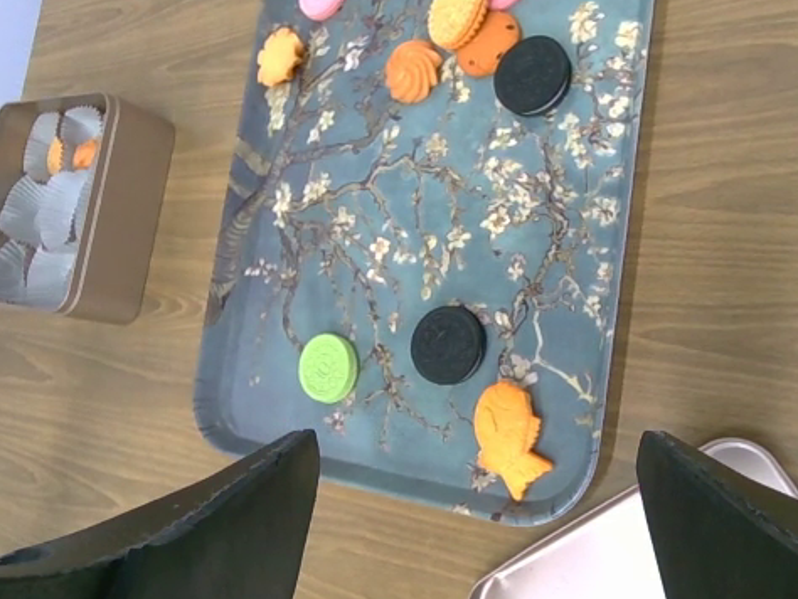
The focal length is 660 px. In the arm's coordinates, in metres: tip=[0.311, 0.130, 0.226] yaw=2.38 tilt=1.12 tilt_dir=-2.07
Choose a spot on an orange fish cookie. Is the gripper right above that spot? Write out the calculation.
Orange fish cookie: at (507, 423)
Spot straight below the gripper: (675, 434)
Gap right in the picture: about -0.085 m
Gap up in the picture: about 0.008 m
Picture right, in the arm's axes = (cos(yaw), sin(yaw)) = (cos(2.38), sin(2.38)) = (-0.724, 0.690)
Picture up, in the arm's axes = (-sin(yaw), cos(yaw)) = (-0.690, -0.724)
Move = gap right * picture right + gap up * picture up = -0.085 * (-0.724, 0.690) + 0.008 * (-0.690, -0.724) = (0.056, -0.064) m
New position = tip + move = (0.311, 0.130) + (0.056, -0.064) = (0.367, 0.066) m
Length of the move = sqrt(0.056^2 + (-0.064)^2) = 0.085 m
Lined up (within 0.02 m)? 0.085 >= 0.02, so no
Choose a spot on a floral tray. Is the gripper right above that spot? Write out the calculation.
Floral tray: at (376, 211)
Spot straight below the gripper: (675, 434)
Gap right in the picture: about -0.185 m
Gap up in the picture: about 0.149 m
Picture right, in the arm's axes = (cos(yaw), sin(yaw)) = (cos(2.38), sin(2.38)) = (-0.724, 0.690)
Picture up, in the arm's axes = (-sin(yaw), cos(yaw)) = (-0.690, -0.724)
Move = gap right * picture right + gap up * picture up = -0.185 * (-0.724, 0.690) + 0.149 * (-0.690, -0.724) = (0.031, -0.236) m
New position = tip + move = (0.311, 0.130) + (0.031, -0.236) = (0.342, -0.106) m
Length of the move = sqrt(0.031^2 + (-0.236)^2) = 0.238 m
Lined up (within 0.02 m)? 0.238 >= 0.02, so no
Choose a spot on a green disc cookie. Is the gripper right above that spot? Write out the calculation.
Green disc cookie: at (327, 362)
Spot straight below the gripper: (675, 434)
Gap right in the picture: about -0.217 m
Gap up in the picture: about 0.050 m
Picture right, in the arm's axes = (cos(yaw), sin(yaw)) = (cos(2.38), sin(2.38)) = (-0.724, 0.690)
Picture up, in the arm's axes = (-sin(yaw), cos(yaw)) = (-0.690, -0.724)
Move = gap right * picture right + gap up * picture up = -0.217 * (-0.724, 0.690) + 0.050 * (-0.690, -0.724) = (0.123, -0.186) m
New position = tip + move = (0.311, 0.130) + (0.123, -0.186) = (0.434, -0.056) m
Length of the move = sqrt(0.123^2 + (-0.186)^2) = 0.223 m
Lined up (within 0.02 m)? 0.223 >= 0.02, so no
